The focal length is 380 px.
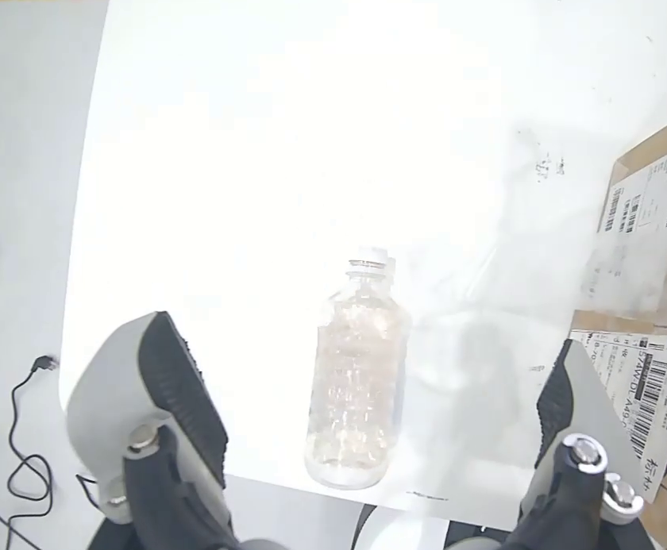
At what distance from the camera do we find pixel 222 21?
0.36m

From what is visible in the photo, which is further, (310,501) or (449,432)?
(310,501)

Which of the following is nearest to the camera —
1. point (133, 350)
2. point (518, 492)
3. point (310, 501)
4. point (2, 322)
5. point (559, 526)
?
point (559, 526)

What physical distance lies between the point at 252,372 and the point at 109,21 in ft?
1.14

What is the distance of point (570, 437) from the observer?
0.251ft

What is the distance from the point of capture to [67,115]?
1.08 m

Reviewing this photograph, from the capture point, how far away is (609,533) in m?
0.07

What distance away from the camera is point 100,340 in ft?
1.20

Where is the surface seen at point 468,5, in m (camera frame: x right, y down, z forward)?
(0.111, -0.223, 0.323)

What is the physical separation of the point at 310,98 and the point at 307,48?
1.67 inches

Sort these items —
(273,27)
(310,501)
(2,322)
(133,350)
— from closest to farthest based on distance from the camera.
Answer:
(133,350), (273,27), (310,501), (2,322)

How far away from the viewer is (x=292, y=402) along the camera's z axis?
33.1 cm

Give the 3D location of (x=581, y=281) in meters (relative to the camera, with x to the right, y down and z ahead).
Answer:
(0.206, 0.004, 0.296)

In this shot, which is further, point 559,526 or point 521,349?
point 521,349

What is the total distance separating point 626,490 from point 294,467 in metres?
0.30

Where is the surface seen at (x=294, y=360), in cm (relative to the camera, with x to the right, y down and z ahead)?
(-3.4, 7.5, 33.3)

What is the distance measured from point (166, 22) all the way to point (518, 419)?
467 millimetres

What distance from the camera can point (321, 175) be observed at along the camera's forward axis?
1.107ft

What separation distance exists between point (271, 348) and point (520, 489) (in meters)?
0.25

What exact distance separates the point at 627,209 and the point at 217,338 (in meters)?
0.34

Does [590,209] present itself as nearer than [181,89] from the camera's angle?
Yes

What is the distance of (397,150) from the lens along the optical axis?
328 millimetres

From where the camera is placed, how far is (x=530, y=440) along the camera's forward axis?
0.968 feet
